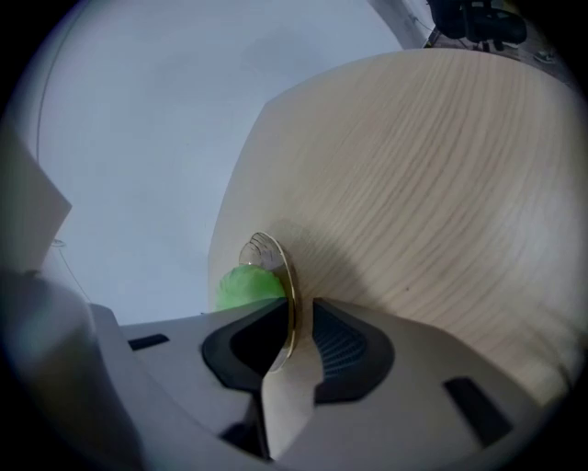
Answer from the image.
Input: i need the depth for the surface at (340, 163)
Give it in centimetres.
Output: From the lens, the surface at (340, 163) is about 12.0 cm away.
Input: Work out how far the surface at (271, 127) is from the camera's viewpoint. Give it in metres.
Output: The surface at (271, 127) lies at roughly 0.309 m from the camera.
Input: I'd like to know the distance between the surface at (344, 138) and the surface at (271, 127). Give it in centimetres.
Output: The 3D distance between the surface at (344, 138) and the surface at (271, 127) comes to 28.7 cm.
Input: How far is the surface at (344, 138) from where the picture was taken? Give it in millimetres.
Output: The distance from the camera to the surface at (344, 138) is 120 mm.
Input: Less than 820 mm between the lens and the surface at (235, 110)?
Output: yes
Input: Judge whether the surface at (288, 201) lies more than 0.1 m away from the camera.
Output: yes
